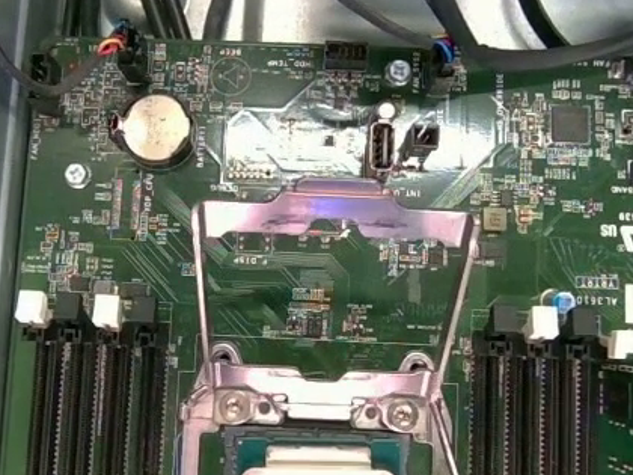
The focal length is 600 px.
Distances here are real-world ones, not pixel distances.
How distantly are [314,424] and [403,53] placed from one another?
113 millimetres

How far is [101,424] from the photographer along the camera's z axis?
16.3cm

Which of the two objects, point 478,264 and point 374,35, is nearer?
point 478,264

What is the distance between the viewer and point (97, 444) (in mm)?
162

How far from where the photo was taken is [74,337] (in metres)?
0.157

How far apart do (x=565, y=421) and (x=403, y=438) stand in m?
0.046

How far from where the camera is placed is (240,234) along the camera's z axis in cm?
17.3

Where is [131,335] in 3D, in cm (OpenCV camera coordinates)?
(-5.1, 2.7, 16.1)

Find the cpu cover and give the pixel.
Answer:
(332, 202)

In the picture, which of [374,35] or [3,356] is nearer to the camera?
[3,356]

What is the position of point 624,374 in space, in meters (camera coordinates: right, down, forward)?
(0.078, 0.035, 0.153)

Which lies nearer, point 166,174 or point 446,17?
point 446,17

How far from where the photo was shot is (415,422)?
0.163 m

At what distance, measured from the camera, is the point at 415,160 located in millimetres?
180

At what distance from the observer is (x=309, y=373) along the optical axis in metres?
0.170

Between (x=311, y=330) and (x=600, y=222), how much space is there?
9.1 cm

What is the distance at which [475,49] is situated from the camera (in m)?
0.166

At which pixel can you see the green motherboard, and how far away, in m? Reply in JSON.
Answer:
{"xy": [287, 299], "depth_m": 0.172}

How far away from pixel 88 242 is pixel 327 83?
0.086 metres
